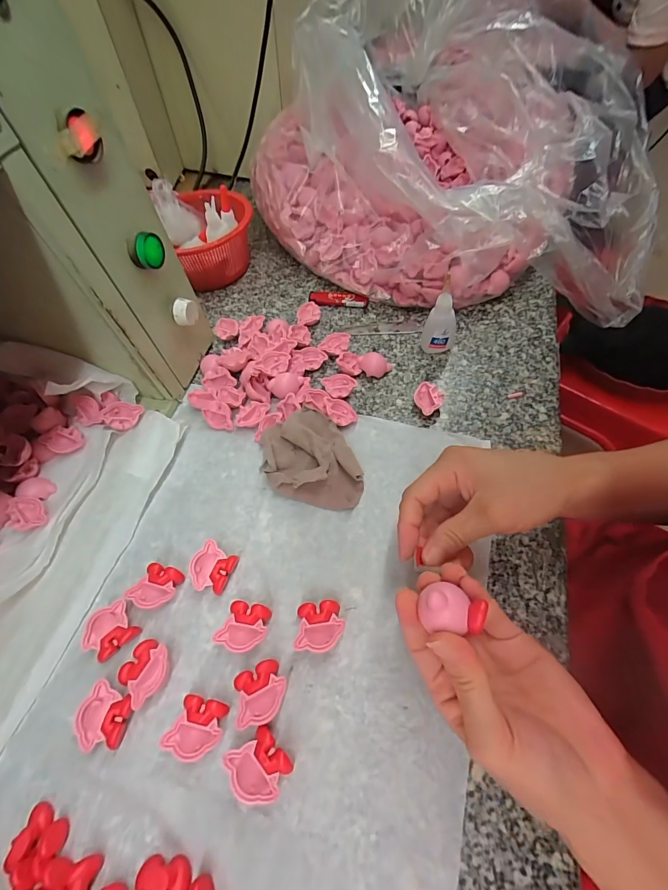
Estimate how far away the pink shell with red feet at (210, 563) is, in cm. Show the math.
Edge pixels: (217, 545), (195, 589)
True span ≈ 4.0 cm
Span in pixels = √((217 - 195)² + (589 - 545)²) = 49 px
Focal length ≈ 370 px
Distance = focal length · true span / span in pixels = 370 · 4.0 / 49 = 30.2 cm
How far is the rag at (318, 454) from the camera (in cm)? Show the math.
Edge pixels: (261, 470), (362, 470)
True span ≈ 9.3 cm
Span in pixels = 362 - 261 = 101 px
Distance = focal length · true span / span in pixels = 370 · 9.3 / 101 = 34.1 cm
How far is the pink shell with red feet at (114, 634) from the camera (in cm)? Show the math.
Edge pixels: (82, 647), (126, 611)
True span ≈ 4.4 cm
Span in pixels = √((126 - 82)² + (647 - 611)²) = 57 px
Distance = focal length · true span / span in pixels = 370 · 4.4 / 57 = 28.6 cm
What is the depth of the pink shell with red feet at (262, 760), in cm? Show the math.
Edge pixels: (234, 749), (271, 802)
True span ≈ 4.1 cm
Span in pixels = √((271 - 234)² + (802 - 749)²) = 65 px
Distance = focal length · true span / span in pixels = 370 · 4.1 / 65 = 23.3 cm
